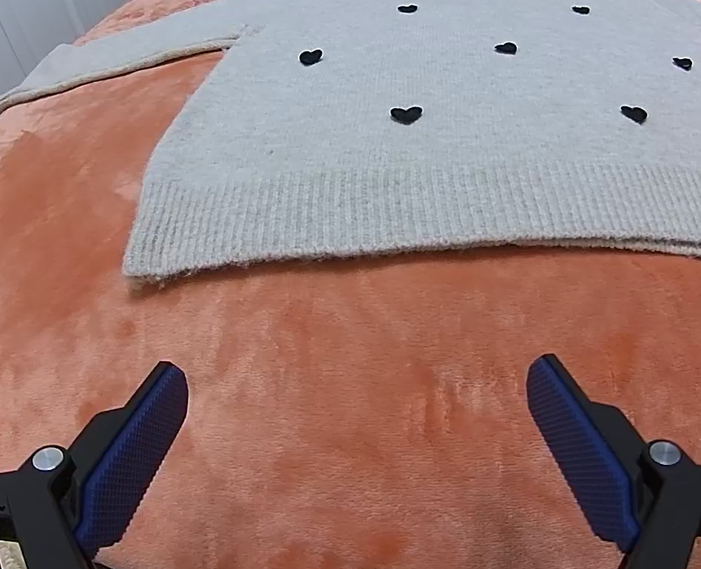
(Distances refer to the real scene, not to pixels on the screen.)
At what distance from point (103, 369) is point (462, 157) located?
0.721 ft

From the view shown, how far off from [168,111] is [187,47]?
12.4 cm

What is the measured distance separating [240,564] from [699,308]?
0.22m

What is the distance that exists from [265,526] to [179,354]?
3.44 inches

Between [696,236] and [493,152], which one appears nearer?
[696,236]

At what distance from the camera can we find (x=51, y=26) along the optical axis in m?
1.06

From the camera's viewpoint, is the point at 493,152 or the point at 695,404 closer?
the point at 695,404

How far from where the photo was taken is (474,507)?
0.14m

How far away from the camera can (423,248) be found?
20.8 centimetres

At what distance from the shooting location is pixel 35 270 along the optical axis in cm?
24.4

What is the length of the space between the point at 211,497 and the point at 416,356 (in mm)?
99

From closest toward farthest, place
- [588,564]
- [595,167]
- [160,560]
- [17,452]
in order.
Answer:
[588,564] → [160,560] → [17,452] → [595,167]

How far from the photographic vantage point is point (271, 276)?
215 millimetres

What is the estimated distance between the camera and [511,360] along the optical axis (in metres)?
0.17

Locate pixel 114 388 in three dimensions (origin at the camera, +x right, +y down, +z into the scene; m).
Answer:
(-0.109, 0.051, 0.189)

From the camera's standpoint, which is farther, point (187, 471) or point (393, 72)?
point (393, 72)

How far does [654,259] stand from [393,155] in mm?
152

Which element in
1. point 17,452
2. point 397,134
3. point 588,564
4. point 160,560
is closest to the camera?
point 588,564

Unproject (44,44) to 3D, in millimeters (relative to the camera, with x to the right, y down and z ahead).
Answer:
(-981, -727, 1055)

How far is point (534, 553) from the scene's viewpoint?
12.9 cm

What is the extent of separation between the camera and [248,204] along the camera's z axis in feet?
0.78

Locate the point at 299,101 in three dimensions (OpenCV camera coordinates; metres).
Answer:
(-0.036, -0.127, 0.300)

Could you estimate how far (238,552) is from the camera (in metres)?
0.14
